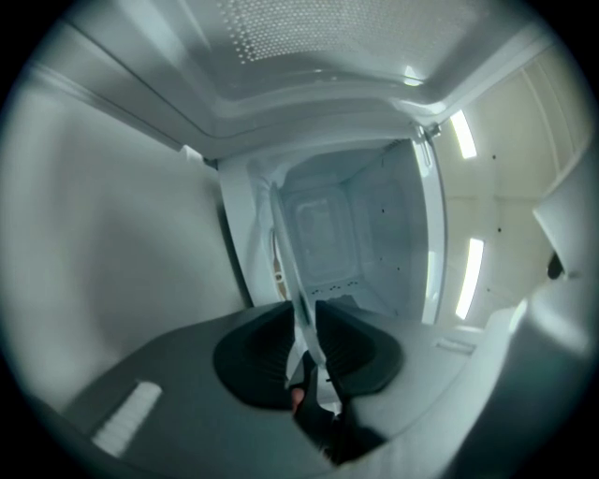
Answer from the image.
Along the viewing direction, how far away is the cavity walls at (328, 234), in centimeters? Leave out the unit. 33.8
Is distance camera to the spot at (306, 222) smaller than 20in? Yes
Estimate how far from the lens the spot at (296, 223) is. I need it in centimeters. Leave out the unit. 32.6
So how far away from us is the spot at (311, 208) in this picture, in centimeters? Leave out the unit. 32.0
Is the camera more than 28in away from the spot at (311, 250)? No
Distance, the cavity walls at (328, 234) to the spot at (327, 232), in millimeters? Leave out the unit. 5
